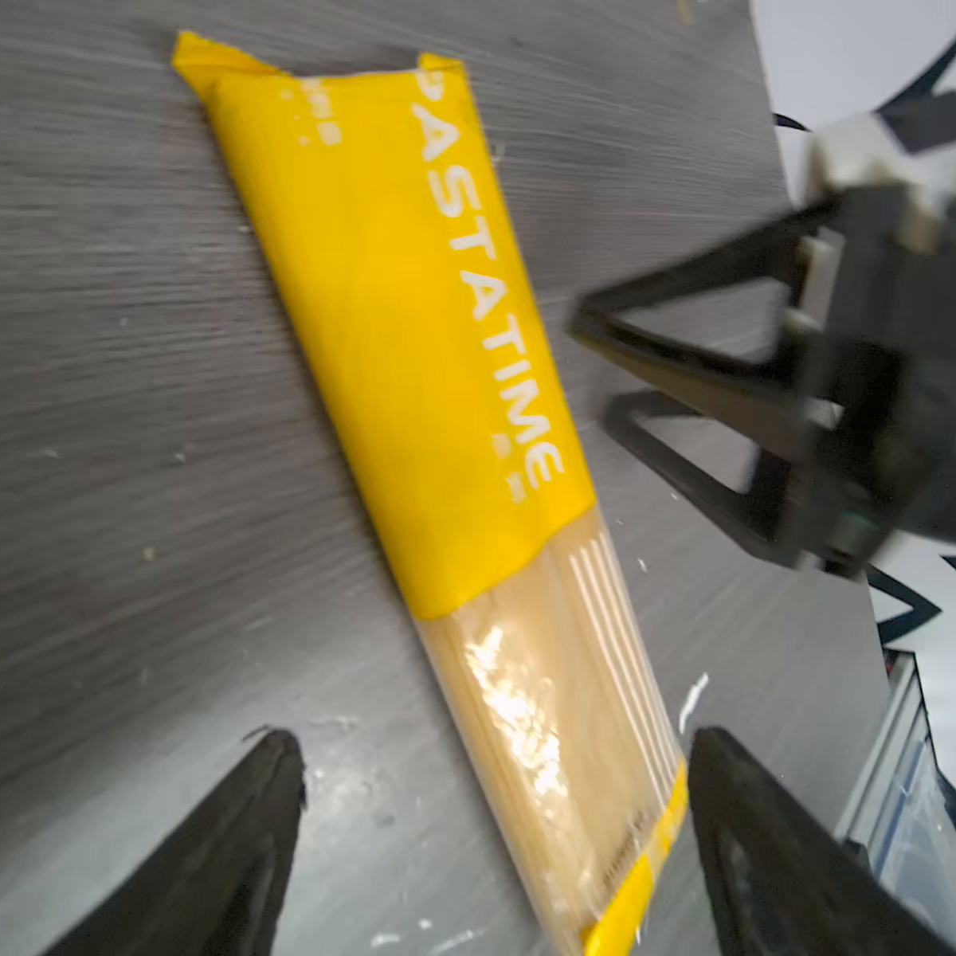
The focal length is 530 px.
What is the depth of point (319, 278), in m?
0.139
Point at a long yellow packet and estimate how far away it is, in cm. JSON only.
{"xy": [358, 157], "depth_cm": 14.2}
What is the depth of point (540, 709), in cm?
16.6
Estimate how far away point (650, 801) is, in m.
0.195
